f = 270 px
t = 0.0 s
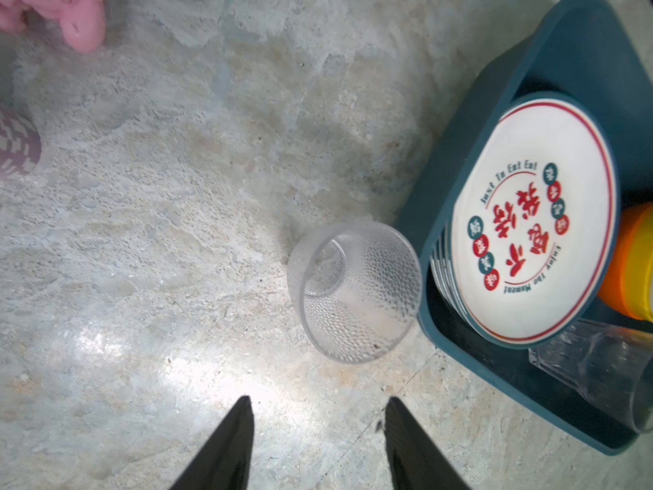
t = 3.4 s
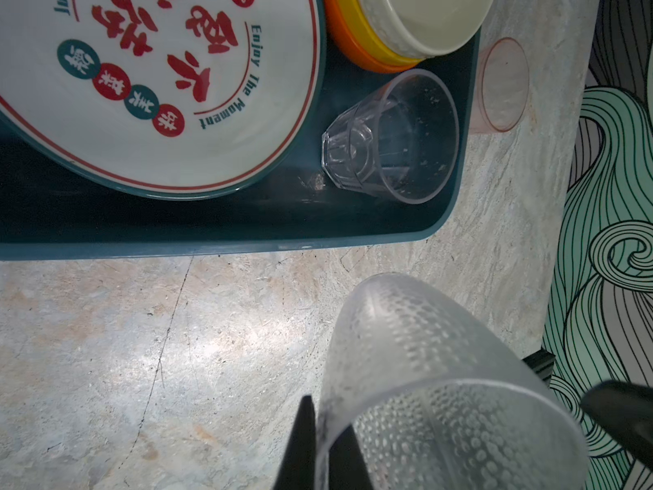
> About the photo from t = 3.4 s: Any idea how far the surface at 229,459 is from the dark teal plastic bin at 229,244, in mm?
~228 mm.
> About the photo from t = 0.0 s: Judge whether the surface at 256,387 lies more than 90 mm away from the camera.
Yes.
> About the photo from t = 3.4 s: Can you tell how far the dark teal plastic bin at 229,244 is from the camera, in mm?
~163 mm.
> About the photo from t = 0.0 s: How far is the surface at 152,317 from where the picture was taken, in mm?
~182 mm.
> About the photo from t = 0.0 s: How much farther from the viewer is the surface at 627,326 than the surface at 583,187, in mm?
~74 mm.
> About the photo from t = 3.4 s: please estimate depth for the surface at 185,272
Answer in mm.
~221 mm.
